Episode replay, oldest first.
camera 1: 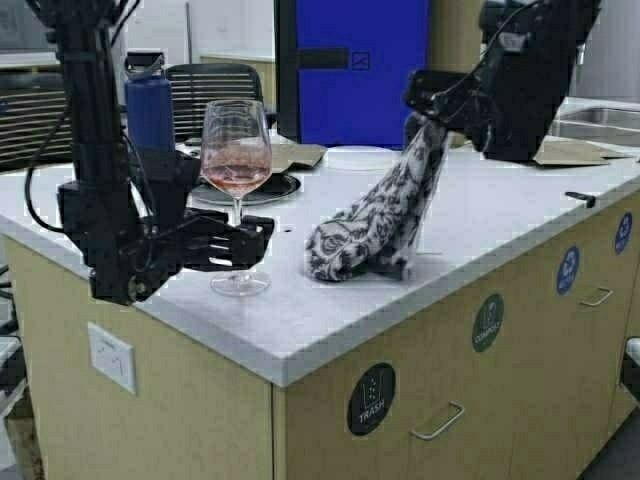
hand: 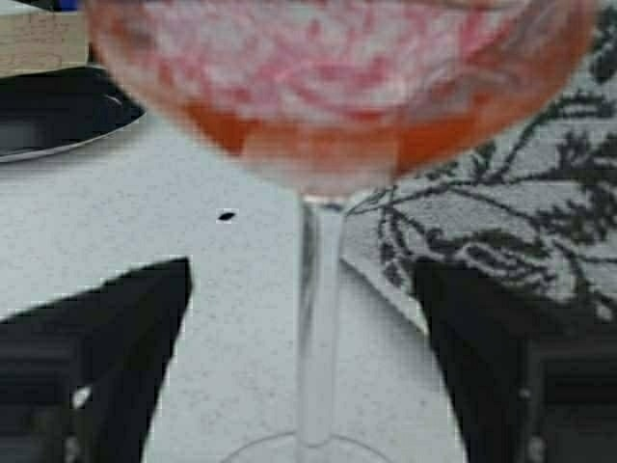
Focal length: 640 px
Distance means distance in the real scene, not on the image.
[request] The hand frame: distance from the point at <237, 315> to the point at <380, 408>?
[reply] approx. 7.5 centimetres
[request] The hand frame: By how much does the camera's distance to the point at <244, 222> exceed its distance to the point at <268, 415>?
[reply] approx. 12.0 centimetres
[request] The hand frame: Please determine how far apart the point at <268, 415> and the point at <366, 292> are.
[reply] approx. 8.1 centimetres
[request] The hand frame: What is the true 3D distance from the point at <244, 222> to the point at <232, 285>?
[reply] approx. 6.0 centimetres
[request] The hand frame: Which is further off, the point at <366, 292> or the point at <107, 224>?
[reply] the point at <107, 224>
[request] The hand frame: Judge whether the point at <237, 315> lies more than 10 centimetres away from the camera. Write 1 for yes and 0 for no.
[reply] 1
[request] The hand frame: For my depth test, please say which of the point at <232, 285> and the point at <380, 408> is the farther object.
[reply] the point at <232, 285>
